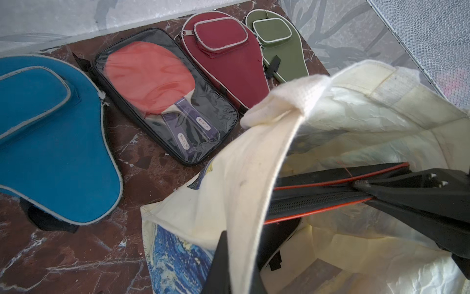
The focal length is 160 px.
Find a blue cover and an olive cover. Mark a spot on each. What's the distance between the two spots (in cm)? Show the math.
Blue cover: pixel (50, 142), depth ≈ 24.4 cm
Olive cover: pixel (277, 38), depth ≈ 50.6 cm
Difference in the image plane ≈ 50.7 cm
Depth difference = 50.6 - 24.4 = 26.2 cm
Straight-line distance = √(difference in the image plane² + depth difference²) = √(50.7² + 26.2²) = 57.1 cm
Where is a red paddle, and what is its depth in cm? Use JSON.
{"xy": [152, 79], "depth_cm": 33.2}
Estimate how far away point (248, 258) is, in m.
0.061
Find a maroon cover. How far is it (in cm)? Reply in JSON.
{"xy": [223, 58], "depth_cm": 39.5}
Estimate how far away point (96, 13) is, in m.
0.342
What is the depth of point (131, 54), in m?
0.331
